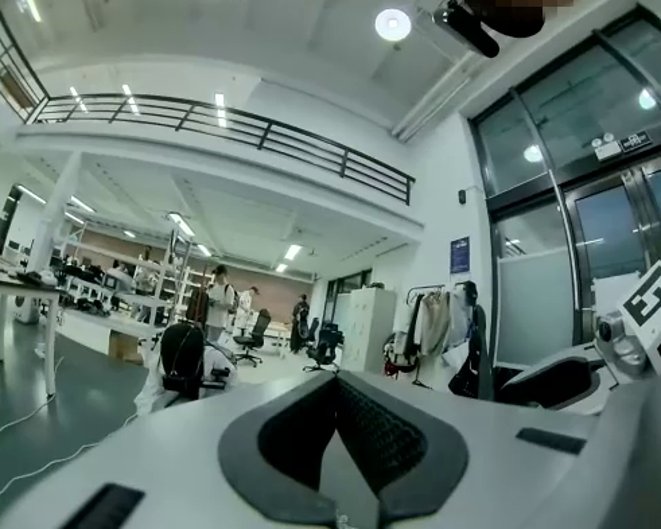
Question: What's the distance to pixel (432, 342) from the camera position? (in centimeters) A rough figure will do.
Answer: Around 194 centimeters

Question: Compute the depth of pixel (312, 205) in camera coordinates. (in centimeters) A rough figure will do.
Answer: Around 273 centimeters

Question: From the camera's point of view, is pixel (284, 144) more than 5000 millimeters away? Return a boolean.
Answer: False

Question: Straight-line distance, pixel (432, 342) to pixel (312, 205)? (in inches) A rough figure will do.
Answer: Around 88 inches

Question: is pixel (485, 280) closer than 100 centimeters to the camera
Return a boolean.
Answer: False

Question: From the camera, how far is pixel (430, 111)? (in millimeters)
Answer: Around 3116 millimeters

